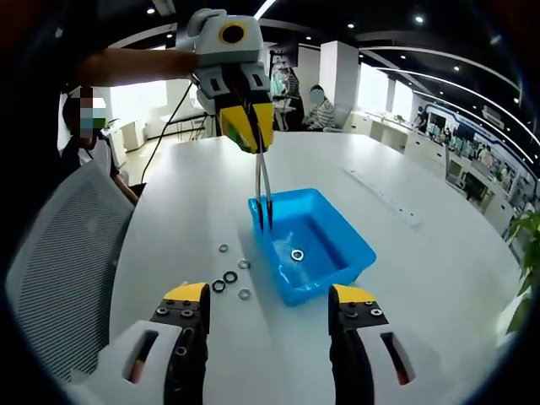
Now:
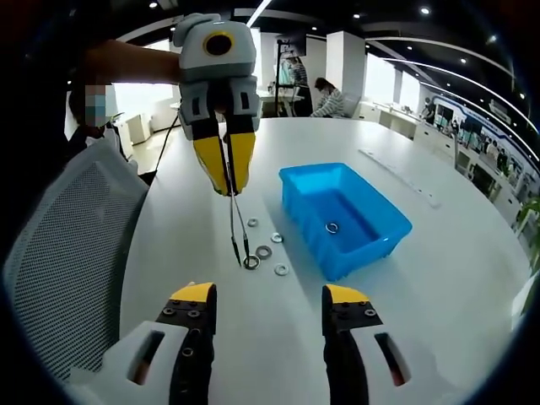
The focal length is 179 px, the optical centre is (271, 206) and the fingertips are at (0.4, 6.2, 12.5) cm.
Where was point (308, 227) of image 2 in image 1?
[272, 255]
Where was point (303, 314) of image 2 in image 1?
[264, 337]
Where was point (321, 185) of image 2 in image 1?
[293, 211]
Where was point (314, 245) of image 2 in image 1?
[276, 272]
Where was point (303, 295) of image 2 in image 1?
[263, 319]
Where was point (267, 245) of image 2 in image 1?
[234, 270]
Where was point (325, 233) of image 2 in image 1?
[288, 261]
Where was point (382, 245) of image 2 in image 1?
[346, 274]
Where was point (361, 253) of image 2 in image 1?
[322, 283]
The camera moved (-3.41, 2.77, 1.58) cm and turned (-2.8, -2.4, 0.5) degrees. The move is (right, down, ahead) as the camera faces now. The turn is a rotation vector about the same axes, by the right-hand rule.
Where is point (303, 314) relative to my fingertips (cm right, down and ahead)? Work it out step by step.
Same point in image 1: (264, 337)
Lens distortion: too large to triangulate
Depth ≈ 14.8 cm
Right of the camera ≈ 3.1 cm
Down from the camera ≈ 10.4 cm
Offset = (right, down, depth) - fingertips = (3.1, 10.4, 14.8) - (0.4, 6.2, 12.5) = (2.7, 4.2, 2.3) cm
Between the fingers? no
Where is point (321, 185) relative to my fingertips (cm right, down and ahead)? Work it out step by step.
Same point in image 1: (293, 211)
Lens distortion: too large to triangulate
Depth ≈ 29.3 cm
Right of the camera ≈ 8.6 cm
Down from the camera ≈ -3.6 cm
Offset = (right, down, depth) - fingertips = (8.6, -3.6, 29.3) - (0.4, 6.2, 12.5) = (8.2, -9.8, 16.8) cm
Between the fingers? no
